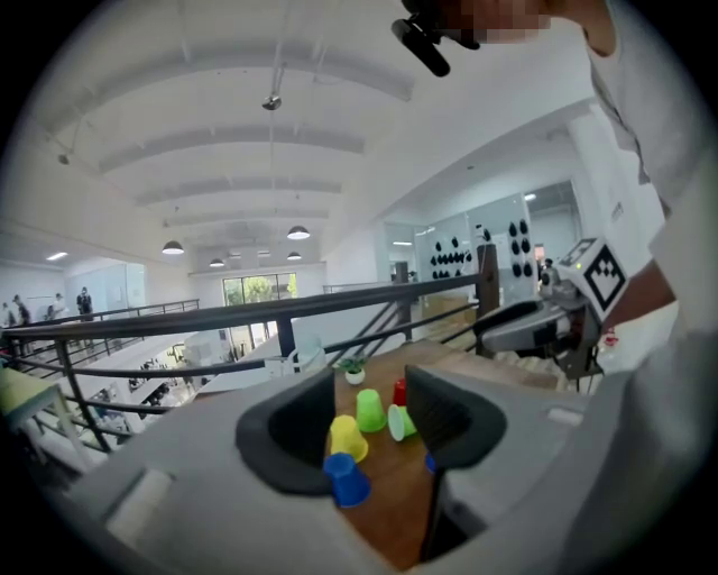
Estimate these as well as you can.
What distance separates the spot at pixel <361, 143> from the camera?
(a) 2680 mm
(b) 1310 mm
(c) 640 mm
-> a
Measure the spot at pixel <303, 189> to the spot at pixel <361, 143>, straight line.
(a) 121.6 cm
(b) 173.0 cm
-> b
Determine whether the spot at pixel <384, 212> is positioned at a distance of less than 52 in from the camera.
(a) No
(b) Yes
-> a
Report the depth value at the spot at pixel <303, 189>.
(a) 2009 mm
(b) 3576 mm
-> b
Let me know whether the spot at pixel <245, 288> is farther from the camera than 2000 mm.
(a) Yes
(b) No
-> a
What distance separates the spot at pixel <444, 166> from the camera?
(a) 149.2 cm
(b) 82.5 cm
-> a
